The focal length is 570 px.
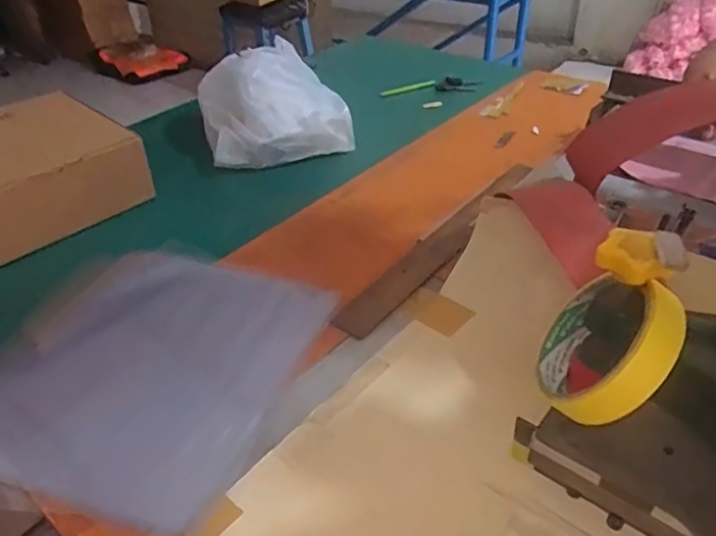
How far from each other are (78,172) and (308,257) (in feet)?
1.216

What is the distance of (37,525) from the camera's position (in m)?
1.318

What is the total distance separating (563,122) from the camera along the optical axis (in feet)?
3.413

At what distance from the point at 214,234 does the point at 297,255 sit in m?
0.255

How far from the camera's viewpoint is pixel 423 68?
58.63 inches

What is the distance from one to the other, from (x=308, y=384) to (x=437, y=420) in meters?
0.133

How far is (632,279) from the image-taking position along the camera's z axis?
0.285 m

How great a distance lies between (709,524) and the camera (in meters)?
0.326

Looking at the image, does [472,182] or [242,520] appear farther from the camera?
[472,182]

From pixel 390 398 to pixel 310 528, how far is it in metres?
0.142

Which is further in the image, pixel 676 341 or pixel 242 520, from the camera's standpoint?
pixel 242 520

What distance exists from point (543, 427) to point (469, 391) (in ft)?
0.602

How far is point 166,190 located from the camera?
90.4cm

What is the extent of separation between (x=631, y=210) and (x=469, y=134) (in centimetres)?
32.7

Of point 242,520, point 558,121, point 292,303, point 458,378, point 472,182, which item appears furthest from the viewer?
point 558,121

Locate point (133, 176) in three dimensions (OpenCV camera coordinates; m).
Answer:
(-0.353, -0.143, 0.901)

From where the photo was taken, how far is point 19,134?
942 mm

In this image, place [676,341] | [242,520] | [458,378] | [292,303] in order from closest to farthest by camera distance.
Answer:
[676,341] < [242,520] < [458,378] < [292,303]

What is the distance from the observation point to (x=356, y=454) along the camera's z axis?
0.498 metres

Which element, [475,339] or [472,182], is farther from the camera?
[472,182]

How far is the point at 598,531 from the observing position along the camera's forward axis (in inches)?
17.22

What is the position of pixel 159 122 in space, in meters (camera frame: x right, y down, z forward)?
(-0.368, -0.270, 1.065)

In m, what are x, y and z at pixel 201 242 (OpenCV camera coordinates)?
(-0.248, -0.041, 0.909)
